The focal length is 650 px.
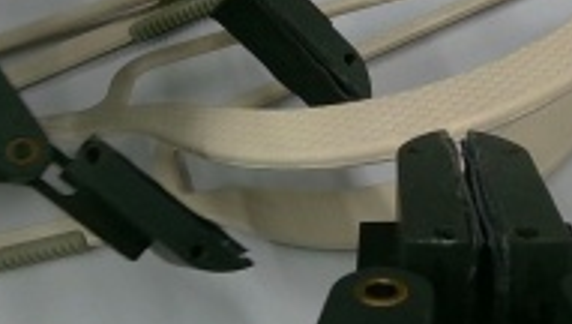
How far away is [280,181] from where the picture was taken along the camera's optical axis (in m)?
0.184

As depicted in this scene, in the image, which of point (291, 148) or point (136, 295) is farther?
point (136, 295)

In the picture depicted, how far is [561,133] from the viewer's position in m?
0.164

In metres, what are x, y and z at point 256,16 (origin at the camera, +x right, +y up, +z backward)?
(-0.006, 0.034, -0.153)

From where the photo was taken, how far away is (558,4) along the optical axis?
191mm

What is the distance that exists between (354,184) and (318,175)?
11mm

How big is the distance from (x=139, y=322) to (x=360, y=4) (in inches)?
4.61

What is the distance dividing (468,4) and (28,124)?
13.5 centimetres

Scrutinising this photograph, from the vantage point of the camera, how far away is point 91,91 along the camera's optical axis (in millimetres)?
229

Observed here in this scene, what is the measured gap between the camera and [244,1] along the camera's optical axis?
0.150m

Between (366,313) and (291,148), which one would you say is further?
(291,148)

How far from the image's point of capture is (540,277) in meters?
0.069

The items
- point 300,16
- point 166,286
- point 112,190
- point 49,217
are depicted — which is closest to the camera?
point 112,190

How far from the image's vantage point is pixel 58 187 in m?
0.120

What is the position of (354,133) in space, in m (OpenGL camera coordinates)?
(0.013, 0.005, -0.123)

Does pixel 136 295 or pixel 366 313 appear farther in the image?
pixel 136 295

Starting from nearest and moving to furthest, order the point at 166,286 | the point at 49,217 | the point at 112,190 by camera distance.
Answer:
the point at 112,190 < the point at 166,286 < the point at 49,217

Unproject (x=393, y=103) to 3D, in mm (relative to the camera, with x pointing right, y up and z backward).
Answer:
(21, 11, -125)

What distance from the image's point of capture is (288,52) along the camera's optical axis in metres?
0.156

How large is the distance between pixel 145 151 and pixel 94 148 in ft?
0.292

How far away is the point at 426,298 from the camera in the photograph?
2.58 inches

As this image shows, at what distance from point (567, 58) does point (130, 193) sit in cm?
9.0

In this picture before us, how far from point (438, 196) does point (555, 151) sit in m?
0.095
